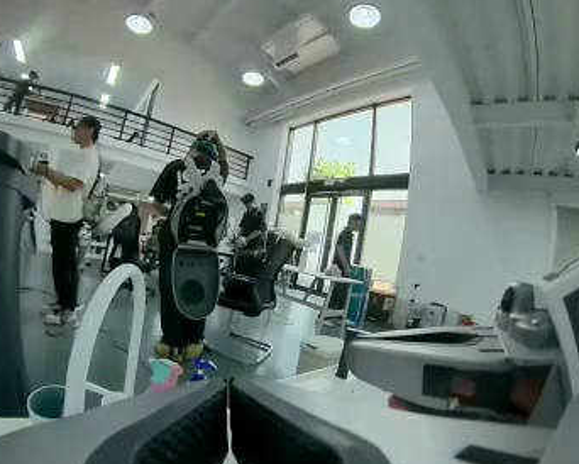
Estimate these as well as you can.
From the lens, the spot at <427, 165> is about 427.8 centimeters away.
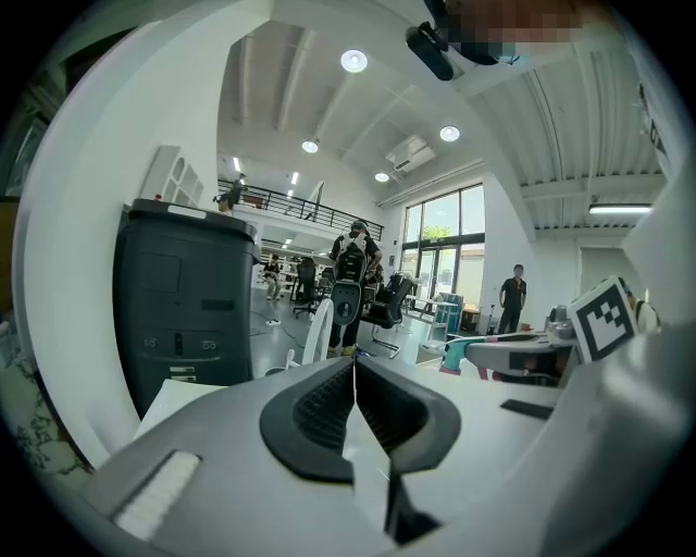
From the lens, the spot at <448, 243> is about 462.4 centimeters away.
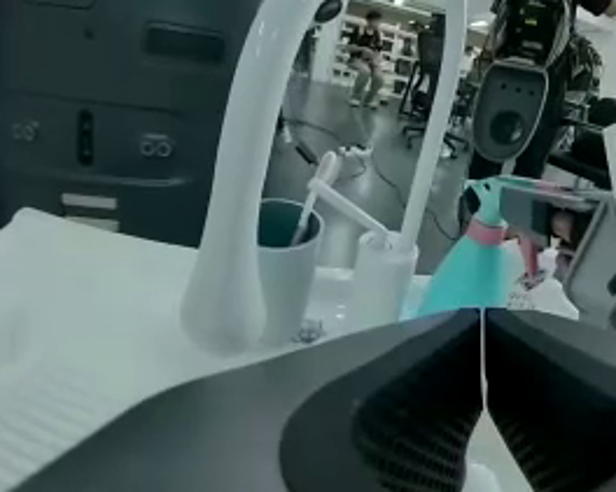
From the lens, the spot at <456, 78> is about 22.4 centimeters away.
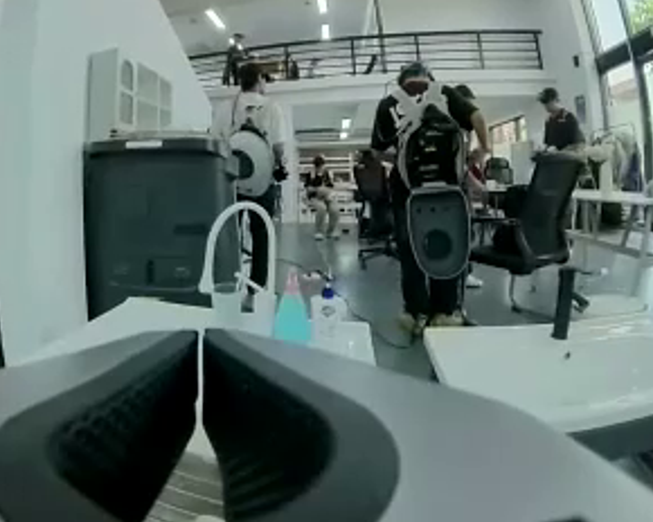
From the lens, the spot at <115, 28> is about 188.4 centimeters away.
